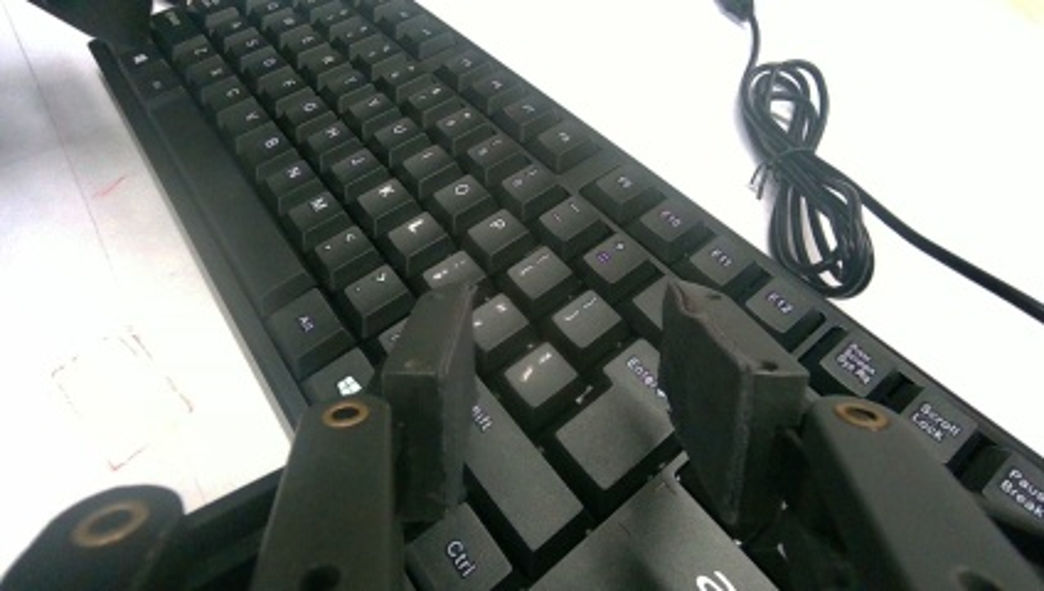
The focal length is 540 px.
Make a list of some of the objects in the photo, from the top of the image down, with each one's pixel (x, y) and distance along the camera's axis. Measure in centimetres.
black keyboard: [331, 166], 17.4 cm
coiled black cable: [816, 230], 17.2 cm

